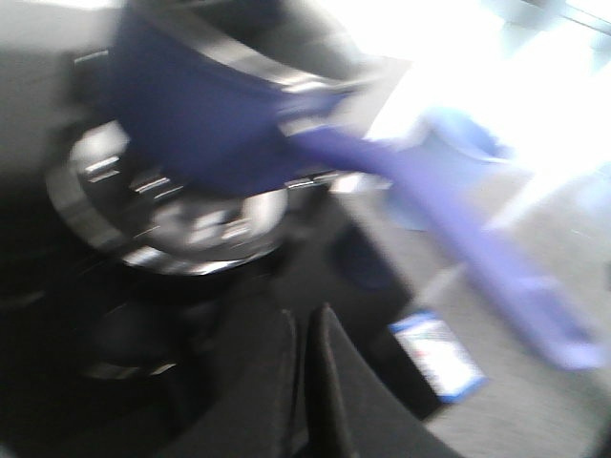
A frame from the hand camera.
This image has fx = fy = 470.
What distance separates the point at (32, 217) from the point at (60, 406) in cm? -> 12.4 centimetres
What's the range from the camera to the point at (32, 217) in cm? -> 29.8 centimetres
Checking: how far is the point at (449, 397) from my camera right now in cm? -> 33.2 centimetres
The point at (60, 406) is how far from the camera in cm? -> 23.2 centimetres
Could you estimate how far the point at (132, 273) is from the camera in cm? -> 29.8 centimetres
